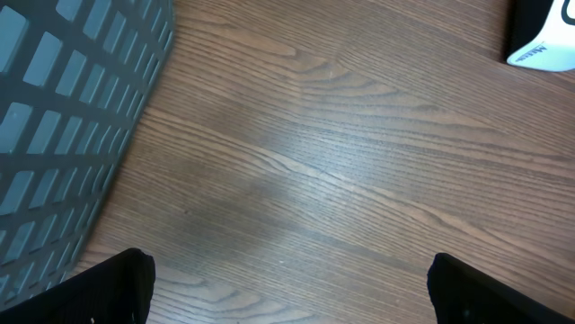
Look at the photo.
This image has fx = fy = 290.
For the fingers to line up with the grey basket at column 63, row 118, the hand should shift 5 in left.
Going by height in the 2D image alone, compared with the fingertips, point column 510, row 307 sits lower.
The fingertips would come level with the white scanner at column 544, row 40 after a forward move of 11 in.
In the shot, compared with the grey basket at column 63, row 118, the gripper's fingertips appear lower.
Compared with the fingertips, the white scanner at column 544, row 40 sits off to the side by 11 in right.
